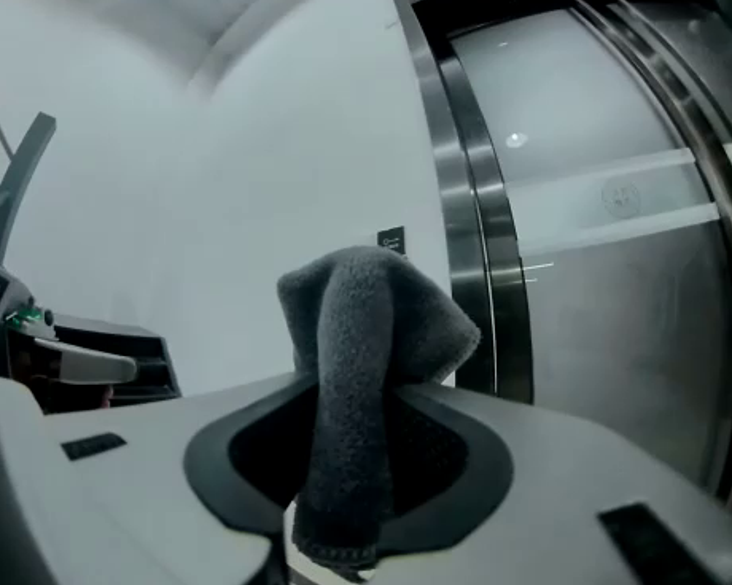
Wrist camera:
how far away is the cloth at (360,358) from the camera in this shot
Close to 3.7 in.
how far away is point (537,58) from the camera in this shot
Close to 21.5 in.
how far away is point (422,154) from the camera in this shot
Close to 24.1 in.
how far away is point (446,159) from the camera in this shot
Close to 21.3 in.
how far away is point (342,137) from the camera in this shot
Close to 29.7 in.
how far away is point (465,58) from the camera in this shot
Close to 26.5 in.
